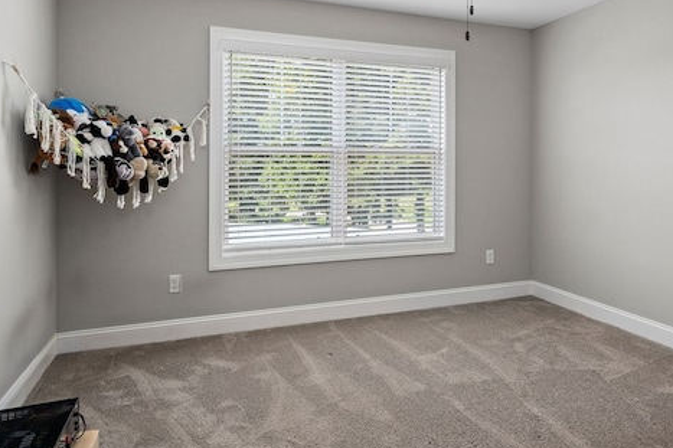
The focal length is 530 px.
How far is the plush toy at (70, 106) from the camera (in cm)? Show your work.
Opposite edges: (48, 104), (90, 110)
Real size ≈ 24.5 cm
Size in the image = √((90 − 48)² + (110 − 104)²) = 42 px
Distance = focal length × real size ÷ size in the image = 530 × 24.5 ÷ 42 = 309.2 cm
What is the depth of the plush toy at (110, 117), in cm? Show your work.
Opposite edges: (94, 106), (124, 122)
Real size ≈ 21.8 cm
Size in the image = √((124 − 94)² + (122 − 106)²) = 34 px
Distance = focal length × real size ÷ size in the image = 530 × 21.8 ÷ 34 = 339.8 cm
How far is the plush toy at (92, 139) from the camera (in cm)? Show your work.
Opposite edges: (96, 119), (96, 158)
Real size ≈ 22.3 cm
Size in the image = 158 − 119 = 39 px
Distance = focal length × real size ÷ size in the image = 530 × 22.3 ÷ 39 = 303.1 cm
